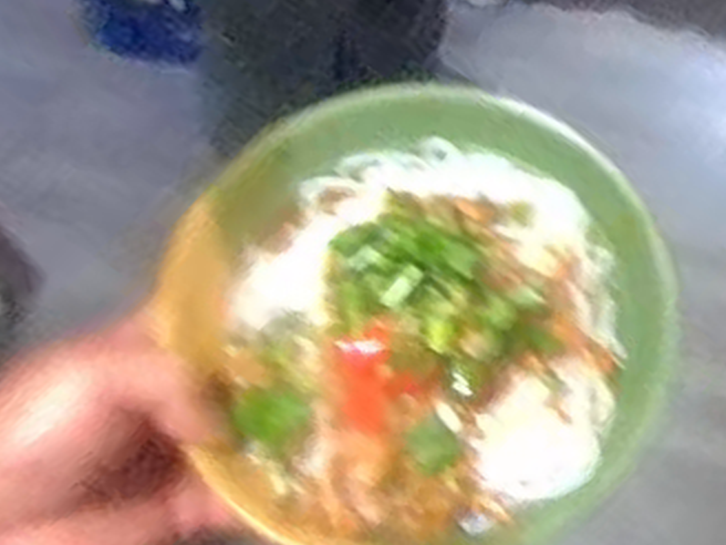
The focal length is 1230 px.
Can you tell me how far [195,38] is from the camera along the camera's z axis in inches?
77.81

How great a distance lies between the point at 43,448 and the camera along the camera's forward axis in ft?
1.420

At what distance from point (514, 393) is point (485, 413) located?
0.013 metres

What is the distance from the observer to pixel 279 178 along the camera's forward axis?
50.1cm

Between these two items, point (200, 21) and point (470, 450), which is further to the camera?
point (200, 21)

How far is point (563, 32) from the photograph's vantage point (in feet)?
7.000

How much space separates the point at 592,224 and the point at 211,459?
0.550ft

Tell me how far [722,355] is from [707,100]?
1.906ft

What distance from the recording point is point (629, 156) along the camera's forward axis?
2.073 metres

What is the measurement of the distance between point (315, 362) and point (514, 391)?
0.243 ft

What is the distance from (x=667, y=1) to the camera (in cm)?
207.4

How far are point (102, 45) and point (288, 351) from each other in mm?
1642

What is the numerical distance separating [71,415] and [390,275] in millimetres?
118

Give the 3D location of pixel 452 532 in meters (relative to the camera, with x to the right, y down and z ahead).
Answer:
(0.031, 0.092, 0.432)

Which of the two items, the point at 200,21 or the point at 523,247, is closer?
the point at 523,247

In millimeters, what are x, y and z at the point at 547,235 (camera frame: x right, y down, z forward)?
(71, -14, 472)

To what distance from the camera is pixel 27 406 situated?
0.437 metres

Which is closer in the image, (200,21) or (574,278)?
(574,278)

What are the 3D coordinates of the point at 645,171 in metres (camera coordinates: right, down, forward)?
(0.482, -0.174, 2.081)

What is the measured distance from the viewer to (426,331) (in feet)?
1.432

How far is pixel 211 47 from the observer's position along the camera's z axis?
1987 mm
